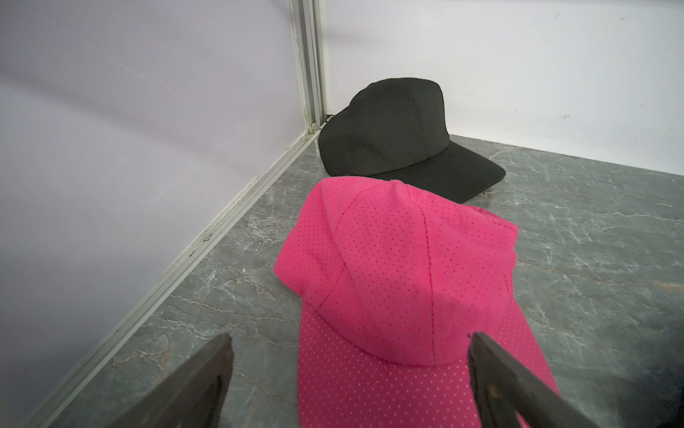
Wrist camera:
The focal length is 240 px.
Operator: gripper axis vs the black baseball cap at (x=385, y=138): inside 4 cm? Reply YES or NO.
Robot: NO.
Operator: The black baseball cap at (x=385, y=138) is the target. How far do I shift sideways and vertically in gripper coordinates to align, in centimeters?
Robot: 5.1 cm right, then 2.8 cm up.
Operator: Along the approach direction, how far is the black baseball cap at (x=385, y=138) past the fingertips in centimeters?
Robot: Roughly 24.0 cm.
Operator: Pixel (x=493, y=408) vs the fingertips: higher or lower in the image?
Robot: Lower.
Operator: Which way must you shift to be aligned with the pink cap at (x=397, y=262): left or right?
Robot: Right.
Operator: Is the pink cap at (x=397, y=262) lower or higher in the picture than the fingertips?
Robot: Higher.
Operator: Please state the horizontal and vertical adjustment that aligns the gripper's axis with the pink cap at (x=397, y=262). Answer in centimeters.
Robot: 3.9 cm right, then 2.3 cm down.
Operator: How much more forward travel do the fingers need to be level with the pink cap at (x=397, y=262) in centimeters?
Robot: Roughly 7.9 cm.
